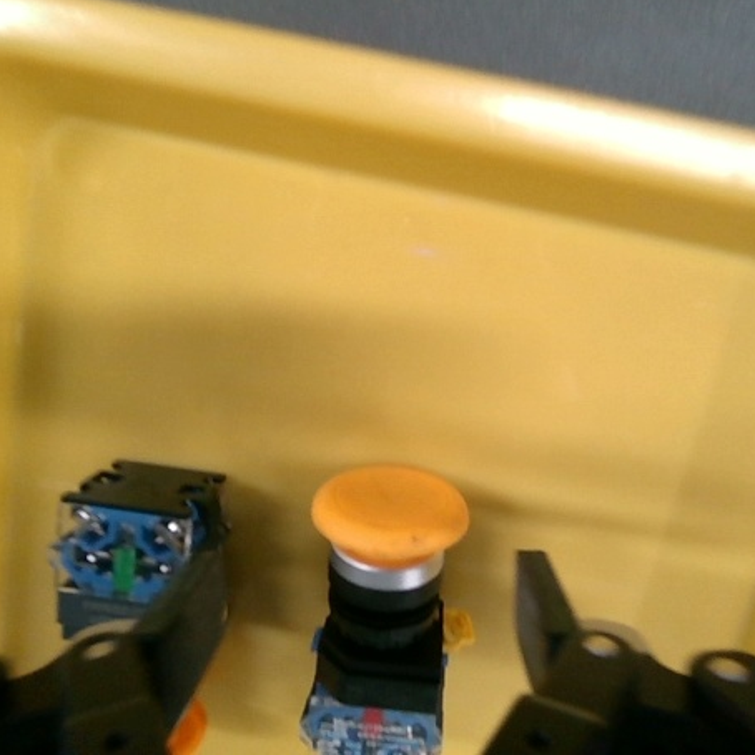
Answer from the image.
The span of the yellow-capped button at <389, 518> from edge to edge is 1.5 in.
